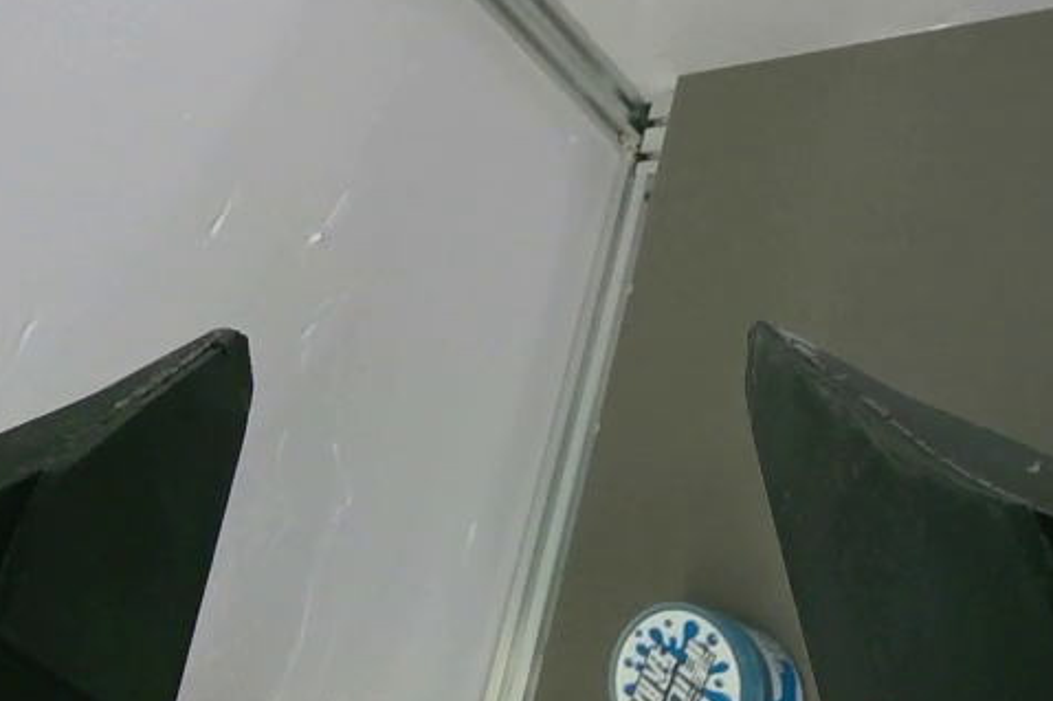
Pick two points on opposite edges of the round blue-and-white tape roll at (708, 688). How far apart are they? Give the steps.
True size ≈ 8.9 cm
Edge pixels: (610, 681), (801, 681)
Apparent size = 801 - 610 = 191 px
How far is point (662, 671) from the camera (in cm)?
37.0
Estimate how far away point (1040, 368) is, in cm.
39.9
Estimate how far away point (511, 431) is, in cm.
58.2
